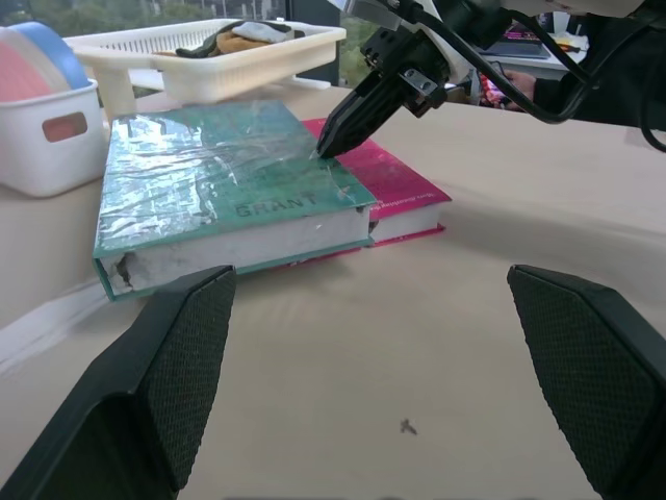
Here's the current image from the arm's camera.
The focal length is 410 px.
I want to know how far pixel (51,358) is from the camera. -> Close to 20.9cm.
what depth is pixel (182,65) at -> Roughly 40.5cm.
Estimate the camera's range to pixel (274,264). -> 25.1cm or so.
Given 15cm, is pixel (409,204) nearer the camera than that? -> No.
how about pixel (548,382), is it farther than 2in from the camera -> Yes.
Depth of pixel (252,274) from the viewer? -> Close to 27.5cm.
